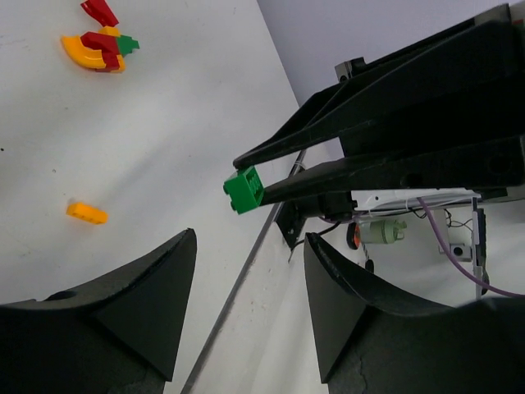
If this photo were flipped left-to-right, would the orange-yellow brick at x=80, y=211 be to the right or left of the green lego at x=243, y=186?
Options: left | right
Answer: right
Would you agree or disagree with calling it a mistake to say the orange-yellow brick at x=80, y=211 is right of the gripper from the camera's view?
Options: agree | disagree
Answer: agree
